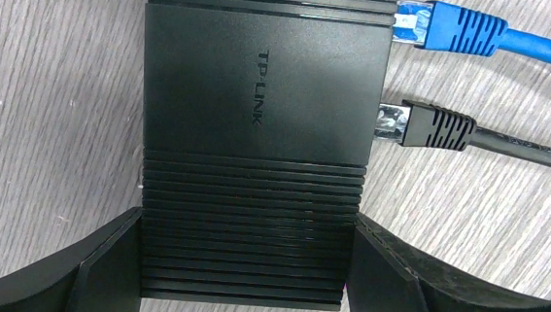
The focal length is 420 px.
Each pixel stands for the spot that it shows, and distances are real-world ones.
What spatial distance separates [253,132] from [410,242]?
3.37 inches

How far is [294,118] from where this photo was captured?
0.12 meters

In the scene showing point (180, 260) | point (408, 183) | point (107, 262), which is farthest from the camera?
point (408, 183)

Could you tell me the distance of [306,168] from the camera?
4.72 inches

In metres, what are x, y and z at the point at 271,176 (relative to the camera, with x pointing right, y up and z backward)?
(-0.001, -0.006, -0.120)

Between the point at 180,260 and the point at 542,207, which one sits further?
the point at 542,207

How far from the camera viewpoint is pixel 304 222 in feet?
0.41

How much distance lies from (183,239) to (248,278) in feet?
0.08

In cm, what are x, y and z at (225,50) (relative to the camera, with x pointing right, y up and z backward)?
(-1.3, 2.8, -11.0)

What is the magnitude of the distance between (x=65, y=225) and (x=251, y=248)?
0.242ft

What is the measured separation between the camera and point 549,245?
0.17m

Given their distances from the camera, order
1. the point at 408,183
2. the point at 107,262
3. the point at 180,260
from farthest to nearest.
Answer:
1. the point at 408,183
2. the point at 180,260
3. the point at 107,262

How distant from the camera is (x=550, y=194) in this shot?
16.4 centimetres

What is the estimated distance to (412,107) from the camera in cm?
12.7

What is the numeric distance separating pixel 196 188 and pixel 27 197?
7.1 cm

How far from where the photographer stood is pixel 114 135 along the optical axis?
140 mm

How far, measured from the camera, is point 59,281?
0.260ft

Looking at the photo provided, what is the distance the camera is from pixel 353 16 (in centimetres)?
11.0

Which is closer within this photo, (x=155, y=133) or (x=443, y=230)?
(x=155, y=133)

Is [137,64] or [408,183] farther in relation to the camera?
[408,183]

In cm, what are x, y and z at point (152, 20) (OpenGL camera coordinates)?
(-3.2, 3.5, -10.7)

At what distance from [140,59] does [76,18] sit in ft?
0.07

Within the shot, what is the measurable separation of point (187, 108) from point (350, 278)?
72 mm
